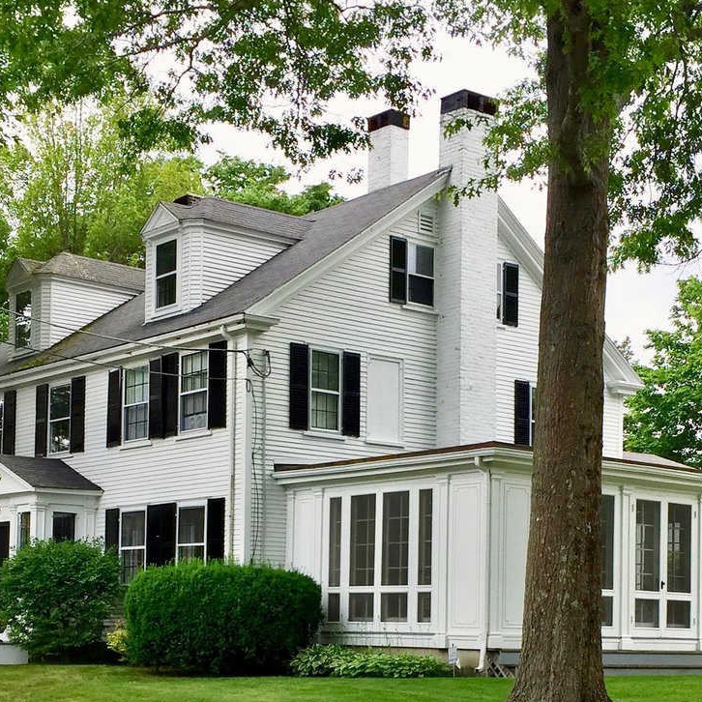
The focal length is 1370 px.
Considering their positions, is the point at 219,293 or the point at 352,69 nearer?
the point at 352,69

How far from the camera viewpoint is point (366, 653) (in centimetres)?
2048

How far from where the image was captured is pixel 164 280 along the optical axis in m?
26.8

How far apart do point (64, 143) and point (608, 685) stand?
1188 inches

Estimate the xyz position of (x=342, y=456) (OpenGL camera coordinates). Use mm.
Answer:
(-149, -1925, -24805)

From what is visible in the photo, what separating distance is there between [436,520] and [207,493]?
5071 mm

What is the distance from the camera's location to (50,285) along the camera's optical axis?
30788 millimetres

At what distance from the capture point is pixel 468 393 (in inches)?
1025

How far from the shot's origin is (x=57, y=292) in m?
30.9

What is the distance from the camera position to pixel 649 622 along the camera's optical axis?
2183 centimetres

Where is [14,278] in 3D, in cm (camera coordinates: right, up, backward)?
(-779, 167, -3168)

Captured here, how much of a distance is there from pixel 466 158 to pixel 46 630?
11953 millimetres

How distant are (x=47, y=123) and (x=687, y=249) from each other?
1201 inches

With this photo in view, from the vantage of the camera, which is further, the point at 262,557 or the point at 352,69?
the point at 262,557

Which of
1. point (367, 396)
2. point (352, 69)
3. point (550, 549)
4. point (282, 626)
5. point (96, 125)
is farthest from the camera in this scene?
point (96, 125)

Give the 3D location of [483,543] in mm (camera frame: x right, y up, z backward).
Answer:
(1916, -2780, -19658)

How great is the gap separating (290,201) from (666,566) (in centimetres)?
2391

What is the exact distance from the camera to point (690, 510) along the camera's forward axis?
22.5m

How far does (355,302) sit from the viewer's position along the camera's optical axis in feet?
83.5

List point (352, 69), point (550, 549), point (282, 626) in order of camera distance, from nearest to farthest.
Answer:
point (550, 549) < point (352, 69) < point (282, 626)

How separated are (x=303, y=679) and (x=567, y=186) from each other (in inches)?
334

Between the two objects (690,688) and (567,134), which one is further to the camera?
(690,688)

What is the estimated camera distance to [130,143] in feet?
58.8
